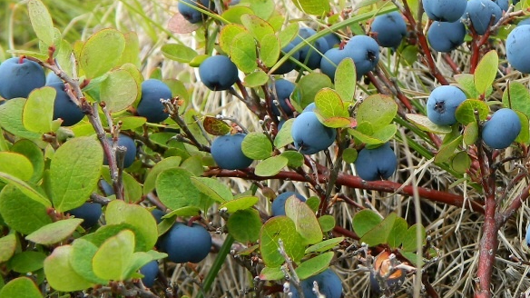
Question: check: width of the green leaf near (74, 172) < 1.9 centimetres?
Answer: yes

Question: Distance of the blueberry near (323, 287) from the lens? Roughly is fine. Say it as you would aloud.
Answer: twenty-one centimetres

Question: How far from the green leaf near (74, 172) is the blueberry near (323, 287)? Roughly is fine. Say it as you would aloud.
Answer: five centimetres

